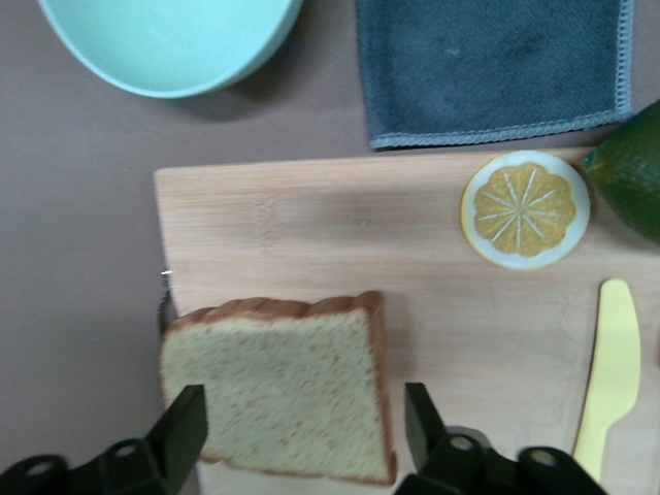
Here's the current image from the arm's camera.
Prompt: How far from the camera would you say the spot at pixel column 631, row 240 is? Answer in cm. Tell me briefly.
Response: 19.0 centimeters, roughly.

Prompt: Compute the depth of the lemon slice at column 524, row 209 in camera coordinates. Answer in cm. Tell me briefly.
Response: 19.5 centimeters.

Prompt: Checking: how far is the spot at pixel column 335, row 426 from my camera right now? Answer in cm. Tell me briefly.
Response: 23.3 centimeters.

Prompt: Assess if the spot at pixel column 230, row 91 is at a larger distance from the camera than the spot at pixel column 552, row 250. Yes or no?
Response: Yes

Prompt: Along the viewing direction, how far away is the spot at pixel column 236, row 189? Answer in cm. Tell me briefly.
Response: Maybe 22.8 centimeters.

